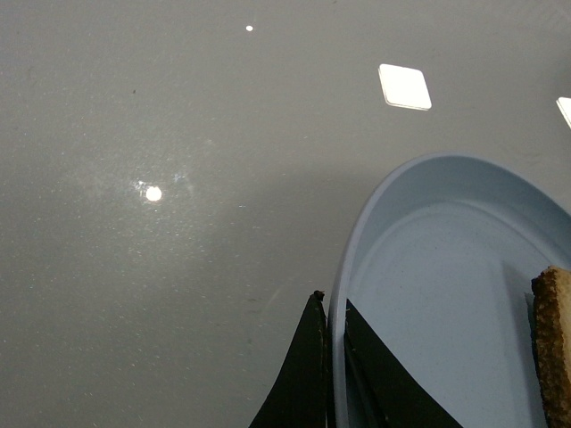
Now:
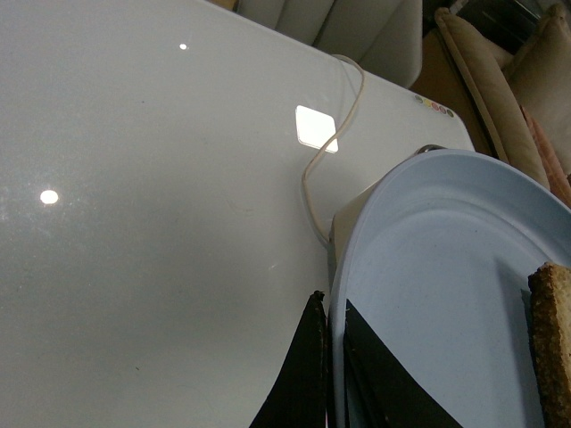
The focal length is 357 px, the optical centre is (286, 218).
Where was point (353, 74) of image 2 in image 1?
out of view
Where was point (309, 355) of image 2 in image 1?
on the gripper
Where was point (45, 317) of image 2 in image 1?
hidden
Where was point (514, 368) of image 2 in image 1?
moved
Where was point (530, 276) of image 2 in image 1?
moved
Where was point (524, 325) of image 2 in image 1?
moved
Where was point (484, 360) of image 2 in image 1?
moved
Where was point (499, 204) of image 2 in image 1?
moved
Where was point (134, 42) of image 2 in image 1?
out of view
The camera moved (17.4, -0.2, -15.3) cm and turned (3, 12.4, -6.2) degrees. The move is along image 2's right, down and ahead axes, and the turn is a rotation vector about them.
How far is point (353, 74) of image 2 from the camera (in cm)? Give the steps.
Same point in image 1: out of view, so can't triangulate
Depth ≈ 73.6 cm
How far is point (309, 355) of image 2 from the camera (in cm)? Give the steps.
Same point in image 1: it moves with the camera, so can't triangulate
Depth ≈ 7.3 cm
